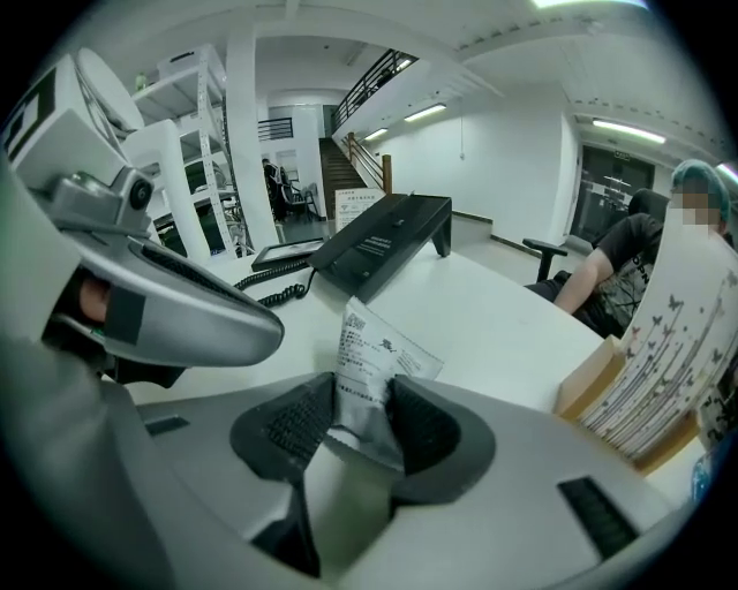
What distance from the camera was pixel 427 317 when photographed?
6.38 inches

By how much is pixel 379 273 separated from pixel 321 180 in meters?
3.632

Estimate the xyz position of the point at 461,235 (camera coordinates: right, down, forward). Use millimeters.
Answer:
(1659, -994, 2775)

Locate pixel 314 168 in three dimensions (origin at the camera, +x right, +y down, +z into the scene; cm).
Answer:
(-103.0, -238.2, 287.8)

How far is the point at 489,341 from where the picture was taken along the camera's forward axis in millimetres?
131

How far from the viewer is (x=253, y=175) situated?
42.95 inches

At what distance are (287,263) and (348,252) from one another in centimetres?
15.2

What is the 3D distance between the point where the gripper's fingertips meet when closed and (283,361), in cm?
6.4

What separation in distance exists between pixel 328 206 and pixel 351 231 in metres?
3.589

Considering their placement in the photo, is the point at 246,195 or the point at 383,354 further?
the point at 246,195

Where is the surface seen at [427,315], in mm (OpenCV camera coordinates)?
(58, 23, 165)

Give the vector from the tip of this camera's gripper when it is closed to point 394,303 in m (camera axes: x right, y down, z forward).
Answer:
(0.036, -0.041, 0.076)

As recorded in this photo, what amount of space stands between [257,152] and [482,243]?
132.26 inches

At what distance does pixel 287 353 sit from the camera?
5.23 inches

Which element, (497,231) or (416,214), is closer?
(416,214)

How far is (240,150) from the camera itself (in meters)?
0.942

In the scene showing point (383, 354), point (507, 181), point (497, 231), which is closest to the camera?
point (383, 354)

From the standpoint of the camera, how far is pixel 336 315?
0.172m

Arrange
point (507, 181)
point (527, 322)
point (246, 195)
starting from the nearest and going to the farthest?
point (527, 322)
point (246, 195)
point (507, 181)

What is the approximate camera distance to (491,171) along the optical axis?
2.390m

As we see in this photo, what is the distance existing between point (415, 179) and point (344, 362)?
5.277 m

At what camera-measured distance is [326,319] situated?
16.6cm

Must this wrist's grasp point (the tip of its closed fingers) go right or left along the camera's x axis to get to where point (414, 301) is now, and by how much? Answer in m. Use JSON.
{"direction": "right", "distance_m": 0.058}

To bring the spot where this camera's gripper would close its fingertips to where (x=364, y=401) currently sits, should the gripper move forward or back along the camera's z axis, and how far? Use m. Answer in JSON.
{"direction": "back", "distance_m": 0.020}

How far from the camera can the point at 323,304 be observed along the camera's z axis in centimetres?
18.6

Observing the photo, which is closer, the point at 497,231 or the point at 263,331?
the point at 263,331

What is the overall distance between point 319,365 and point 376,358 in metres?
0.052
